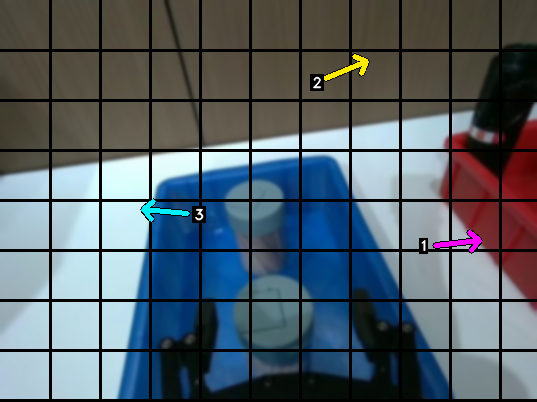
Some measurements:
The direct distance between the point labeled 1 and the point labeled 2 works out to 10.7 inches.
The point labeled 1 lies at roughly 12.8 inches from the camera.
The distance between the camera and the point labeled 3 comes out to 16.0 inches.
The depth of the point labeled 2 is 17.8 inches.
